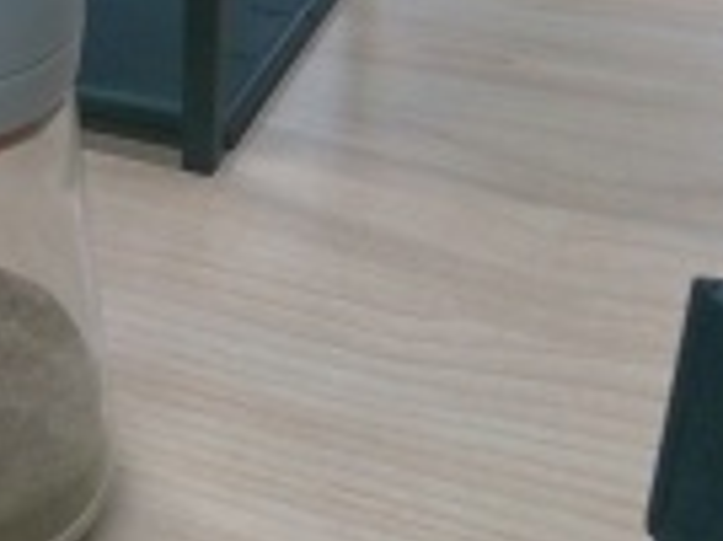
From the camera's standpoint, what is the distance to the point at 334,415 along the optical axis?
0.29 meters

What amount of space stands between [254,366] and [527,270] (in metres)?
0.09

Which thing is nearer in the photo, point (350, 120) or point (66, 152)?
point (66, 152)

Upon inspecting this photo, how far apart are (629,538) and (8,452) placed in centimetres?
13.9

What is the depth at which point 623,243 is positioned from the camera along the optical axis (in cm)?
37.0

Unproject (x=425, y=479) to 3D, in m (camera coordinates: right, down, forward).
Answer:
(0.013, 0.048, 0.280)

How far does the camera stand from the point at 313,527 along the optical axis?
263mm

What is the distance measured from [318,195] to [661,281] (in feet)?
0.32

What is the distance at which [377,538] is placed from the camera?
10.39 inches

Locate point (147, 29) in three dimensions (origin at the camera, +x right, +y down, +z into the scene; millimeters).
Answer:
(-78, -89, 424)

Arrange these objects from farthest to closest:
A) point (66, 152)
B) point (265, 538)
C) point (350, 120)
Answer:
point (350, 120) > point (265, 538) > point (66, 152)

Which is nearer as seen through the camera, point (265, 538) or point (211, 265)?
point (265, 538)

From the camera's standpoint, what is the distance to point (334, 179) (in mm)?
379

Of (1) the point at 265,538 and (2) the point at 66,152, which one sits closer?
(2) the point at 66,152

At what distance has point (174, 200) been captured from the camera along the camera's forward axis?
35.9 centimetres

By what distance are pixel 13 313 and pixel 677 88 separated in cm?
31.8

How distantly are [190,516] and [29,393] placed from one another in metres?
0.07

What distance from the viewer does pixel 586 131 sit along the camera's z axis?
0.42 meters

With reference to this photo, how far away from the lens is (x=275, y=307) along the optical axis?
0.32 meters

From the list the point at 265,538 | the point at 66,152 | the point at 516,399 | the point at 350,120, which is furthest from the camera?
the point at 350,120

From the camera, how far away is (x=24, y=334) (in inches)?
7.79

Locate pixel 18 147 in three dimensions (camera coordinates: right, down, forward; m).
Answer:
(-0.054, -0.020, 0.178)

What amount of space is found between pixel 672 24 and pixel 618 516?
10.81 inches
